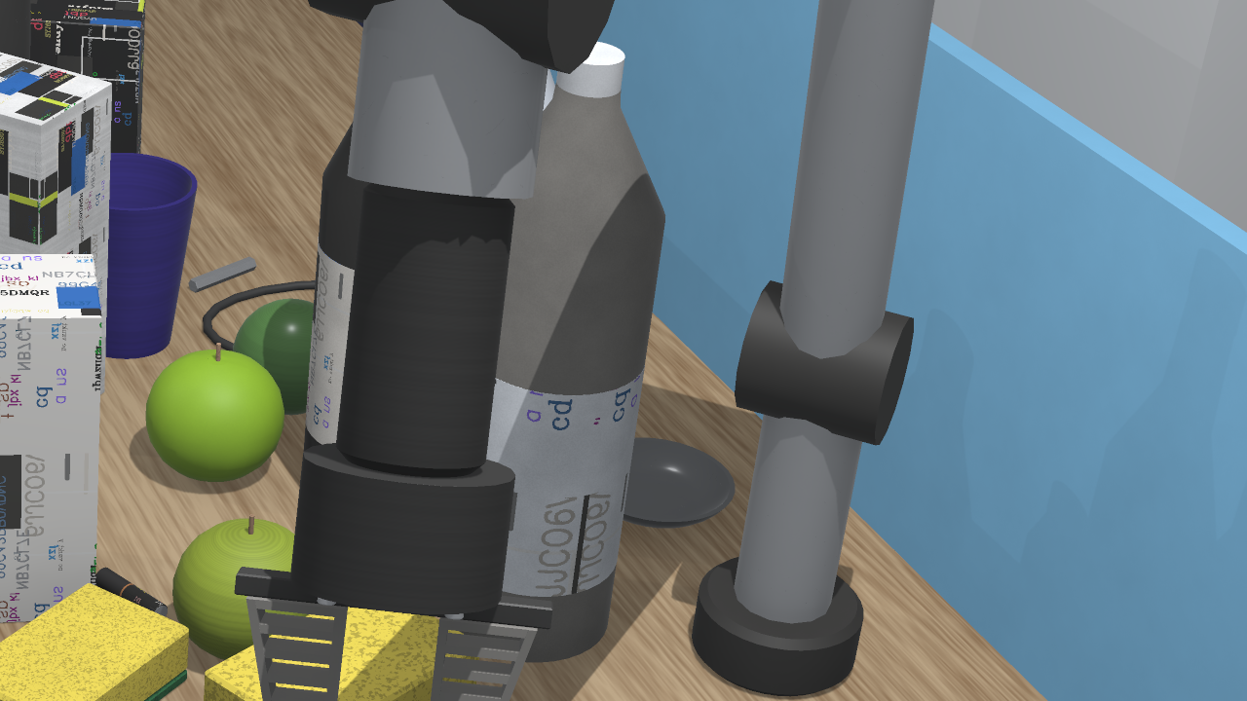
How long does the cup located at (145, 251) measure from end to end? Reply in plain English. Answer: The length of the cup located at (145, 251) is about 0.4 ft.
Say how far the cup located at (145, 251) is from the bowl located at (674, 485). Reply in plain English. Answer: As the crow flies, the cup located at (145, 251) to the bowl located at (674, 485) is 1.1 ft.
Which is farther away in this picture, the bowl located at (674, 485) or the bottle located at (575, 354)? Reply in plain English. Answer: Of the bowl located at (674, 485) and the bottle located at (575, 354), the camera is farther from the bowl.
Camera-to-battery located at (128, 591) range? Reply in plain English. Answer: Along the camera's viewing axis, the battery located at (128, 591) is 4.0 ft out.
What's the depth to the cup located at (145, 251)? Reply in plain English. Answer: The z-distance from the camera to the cup located at (145, 251) is 4.6 ft.
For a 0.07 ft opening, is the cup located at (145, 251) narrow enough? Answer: no
